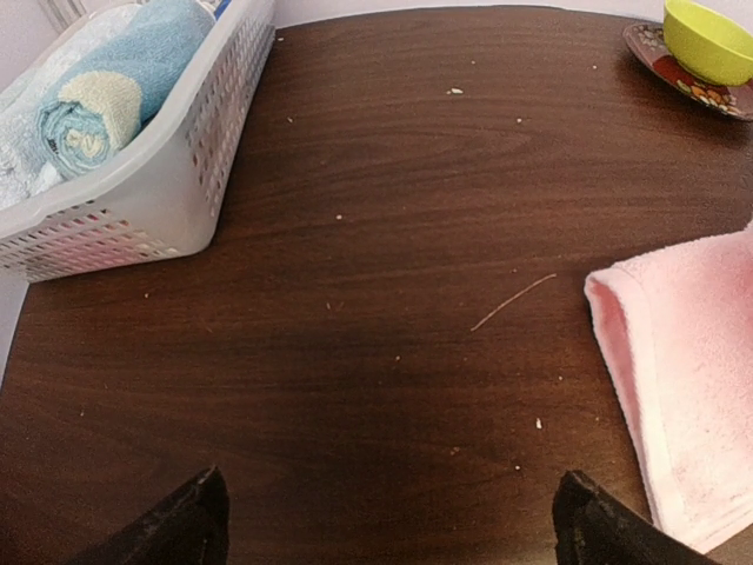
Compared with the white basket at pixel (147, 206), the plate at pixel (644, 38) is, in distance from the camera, farther.
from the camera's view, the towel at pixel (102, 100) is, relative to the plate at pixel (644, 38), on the left.
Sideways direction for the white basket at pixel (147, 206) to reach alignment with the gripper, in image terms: right.
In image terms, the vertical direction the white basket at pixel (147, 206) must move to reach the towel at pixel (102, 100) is up.
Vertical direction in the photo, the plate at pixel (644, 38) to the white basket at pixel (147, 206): down.
